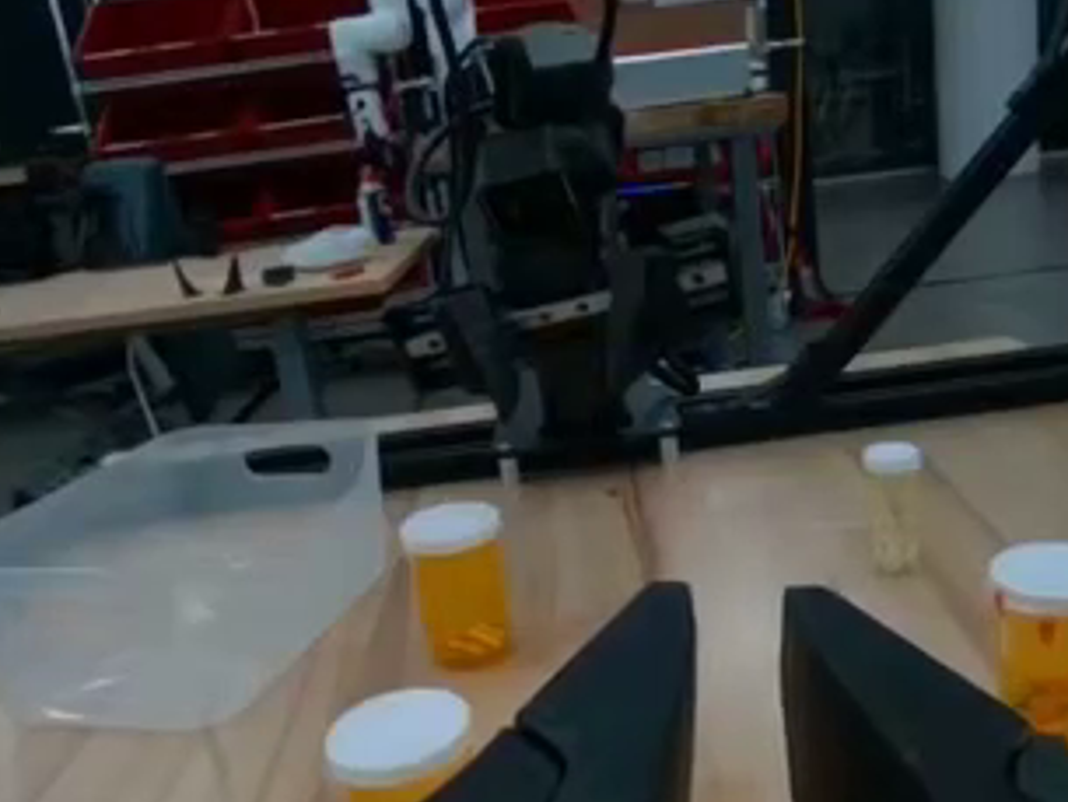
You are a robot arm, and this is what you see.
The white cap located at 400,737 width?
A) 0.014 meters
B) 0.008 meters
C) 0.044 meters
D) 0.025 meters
C)
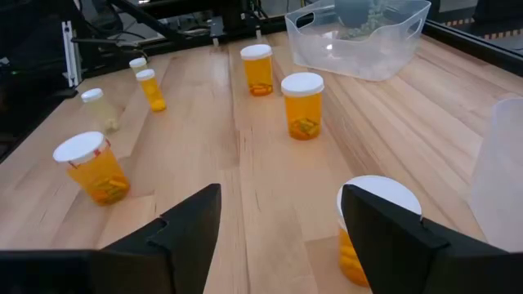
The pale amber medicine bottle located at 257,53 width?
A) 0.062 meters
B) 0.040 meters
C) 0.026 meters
B)
